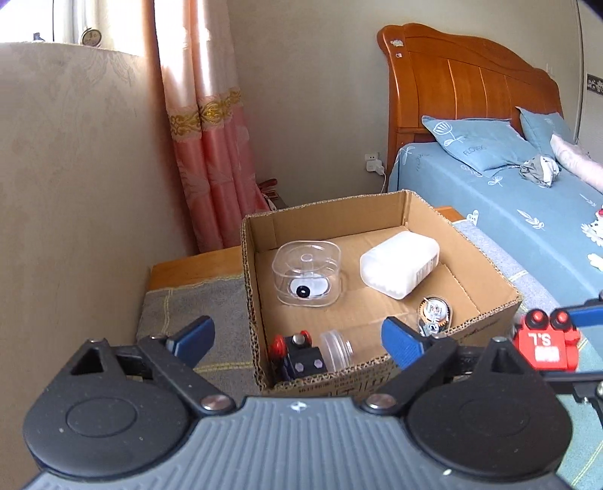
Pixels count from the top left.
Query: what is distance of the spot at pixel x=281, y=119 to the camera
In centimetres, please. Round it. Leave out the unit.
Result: 120
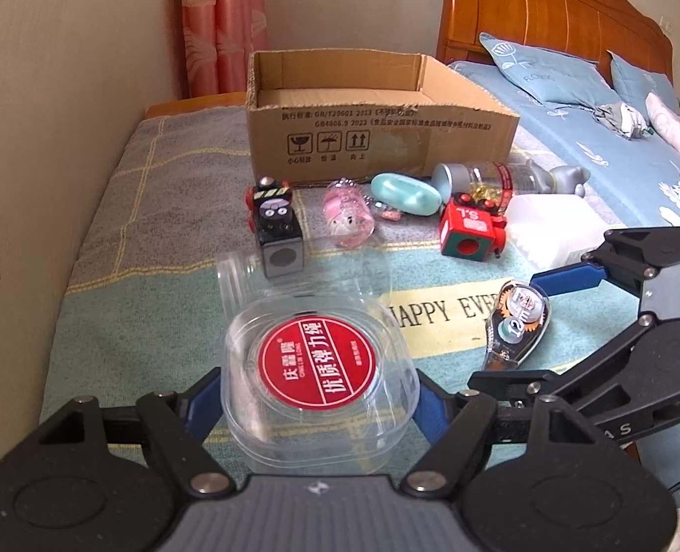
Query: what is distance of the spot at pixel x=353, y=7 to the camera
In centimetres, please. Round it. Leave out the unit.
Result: 115
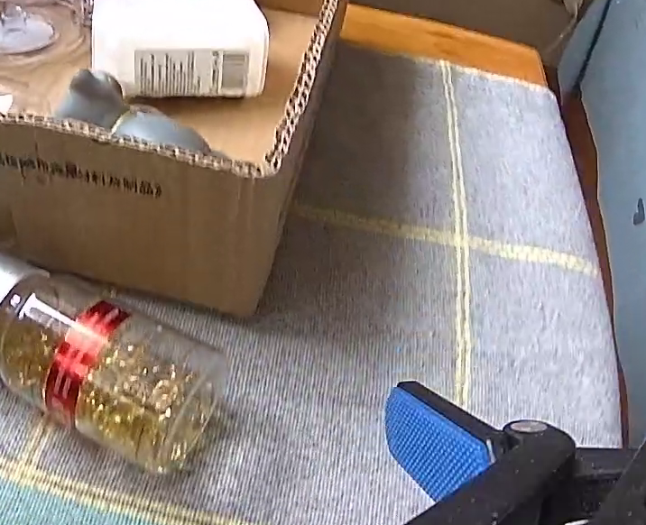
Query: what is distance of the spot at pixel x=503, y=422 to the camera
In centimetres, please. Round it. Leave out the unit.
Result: 25
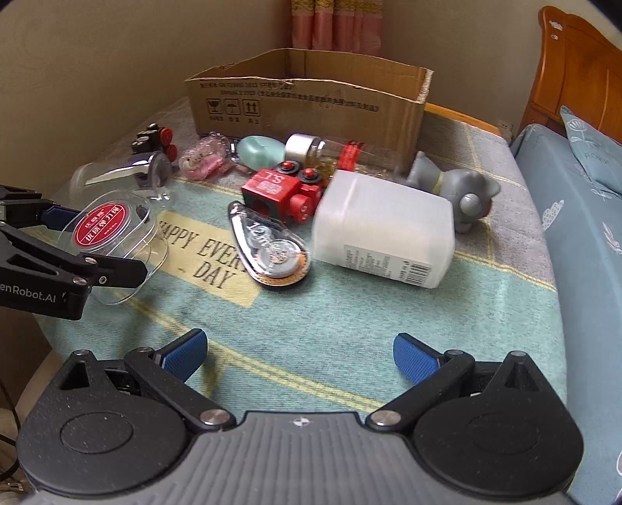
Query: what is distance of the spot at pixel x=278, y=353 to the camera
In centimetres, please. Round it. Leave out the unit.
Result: 15
